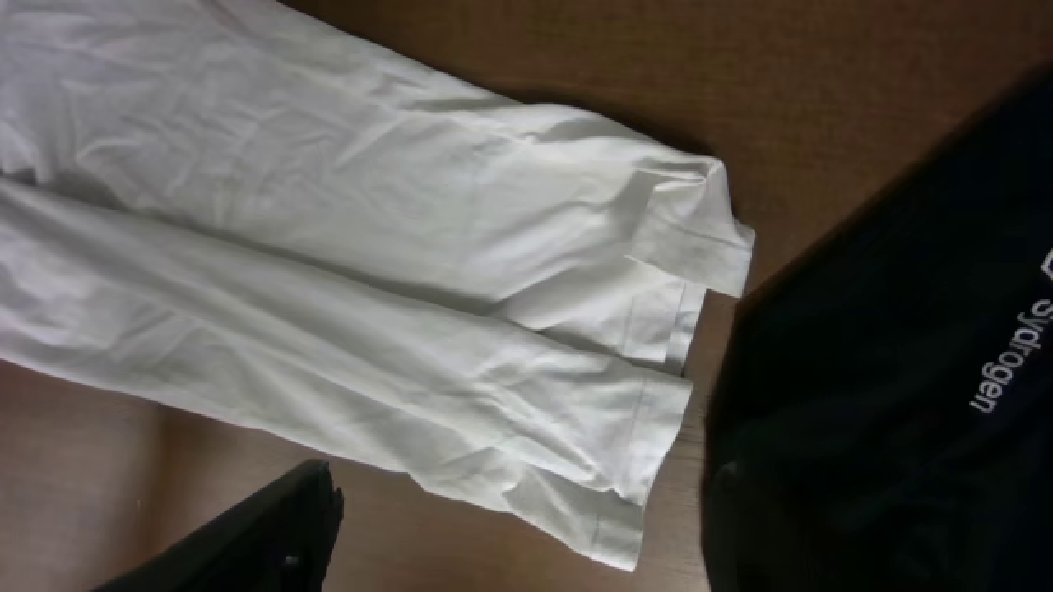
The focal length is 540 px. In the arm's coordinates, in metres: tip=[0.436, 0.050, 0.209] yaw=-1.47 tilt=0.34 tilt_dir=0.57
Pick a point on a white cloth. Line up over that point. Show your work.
White cloth: at (356, 255)
Spot straight below the gripper: (582, 310)
Gap right in the picture ≈ -0.139 m
Gap up in the picture ≈ 0.029 m
Picture right, in the arm's axes = (cos(yaw), sin(yaw)) = (cos(-1.47), sin(-1.47)) = (0.101, -0.995)
Picture up, in the arm's axes = (-sin(yaw), cos(yaw)) = (0.995, 0.101)
Move = gap right · picture right + gap up · picture up = -0.139 · (0.101, -0.995) + 0.029 · (0.995, 0.101) = (0.015, 0.141) m
New position = tip + move = (0.436, 0.050) + (0.015, 0.141) = (0.451, 0.191) m
Distance to move = √(0.015² + 0.141²) = 0.142 m
Lined up already (within 0.02 m)? 0.142 ≥ 0.02, so no
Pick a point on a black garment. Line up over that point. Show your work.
Black garment: at (879, 476)
Spot straight below the gripper: (582, 310)
Gap right in the picture ≈ 0.157 m
Gap up in the picture ≈ -0.080 m
Picture right, in the arm's axes = (cos(yaw), sin(yaw)) = (cos(-1.47), sin(-1.47)) = (0.101, -0.995)
Picture up, in the arm's axes = (-sin(yaw), cos(yaw)) = (0.995, 0.101)
Move = gap right · picture right + gap up · picture up = 0.157 · (0.101, -0.995) + (-0.080) · (0.995, 0.101) = (-0.064, -0.164) m
New position = tip + move = (0.436, 0.050) + (-0.064, -0.164) = (0.372, -0.114) m
Distance to move = √((-0.064)² + (-0.164)²) = 0.176 m
Lined up already (within 0.02 m)? 0.176 ≥ 0.02, so no
